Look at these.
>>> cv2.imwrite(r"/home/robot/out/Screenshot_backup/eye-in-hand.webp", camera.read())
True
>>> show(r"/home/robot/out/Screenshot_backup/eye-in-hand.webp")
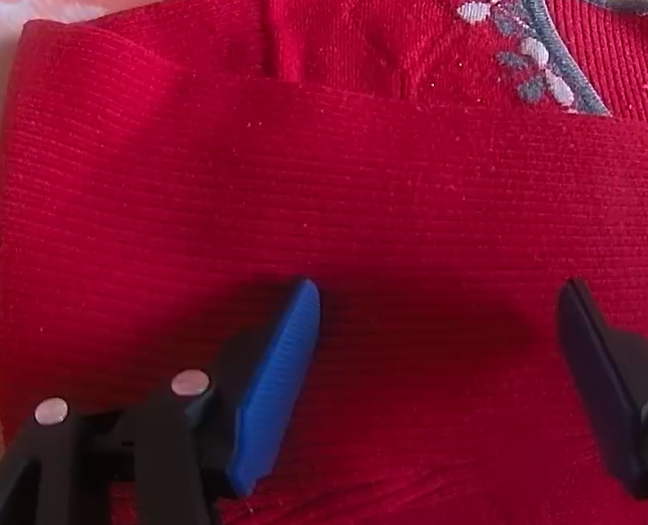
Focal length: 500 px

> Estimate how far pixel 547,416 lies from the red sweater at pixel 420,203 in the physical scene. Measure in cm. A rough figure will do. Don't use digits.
seven centimetres
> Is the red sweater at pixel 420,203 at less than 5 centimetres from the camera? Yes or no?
no
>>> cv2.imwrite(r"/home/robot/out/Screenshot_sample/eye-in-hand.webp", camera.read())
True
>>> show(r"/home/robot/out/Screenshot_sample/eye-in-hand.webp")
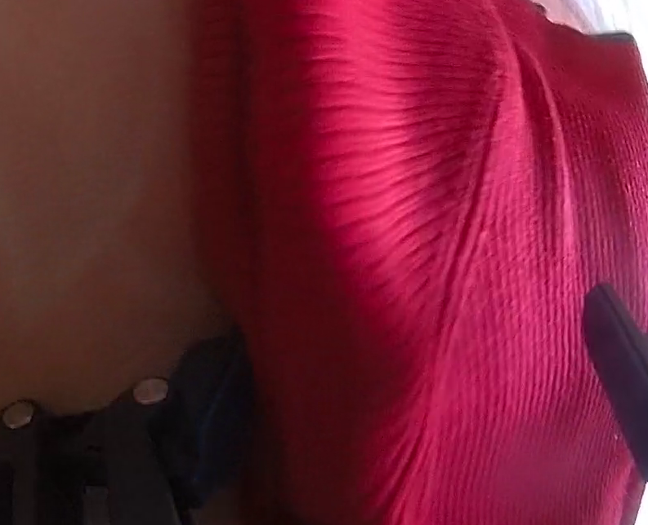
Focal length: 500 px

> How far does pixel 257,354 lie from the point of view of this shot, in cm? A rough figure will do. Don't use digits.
ten centimetres
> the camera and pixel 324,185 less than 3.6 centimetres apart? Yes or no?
no
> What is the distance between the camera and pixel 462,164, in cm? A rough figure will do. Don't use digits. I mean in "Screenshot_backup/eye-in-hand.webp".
fourteen centimetres
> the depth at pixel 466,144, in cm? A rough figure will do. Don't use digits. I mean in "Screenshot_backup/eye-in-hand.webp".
fourteen centimetres
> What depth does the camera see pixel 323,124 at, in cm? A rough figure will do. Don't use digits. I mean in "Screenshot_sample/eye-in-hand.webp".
nine centimetres
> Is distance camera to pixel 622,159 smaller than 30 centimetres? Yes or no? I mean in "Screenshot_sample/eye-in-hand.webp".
yes
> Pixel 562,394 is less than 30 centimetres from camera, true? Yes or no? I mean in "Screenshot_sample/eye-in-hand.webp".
yes
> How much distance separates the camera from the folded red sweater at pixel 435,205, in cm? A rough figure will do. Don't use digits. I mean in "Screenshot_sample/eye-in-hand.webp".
ten centimetres
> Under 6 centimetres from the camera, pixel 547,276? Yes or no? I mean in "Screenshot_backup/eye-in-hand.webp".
no
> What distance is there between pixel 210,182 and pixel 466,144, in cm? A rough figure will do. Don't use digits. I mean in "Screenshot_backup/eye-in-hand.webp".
seven centimetres
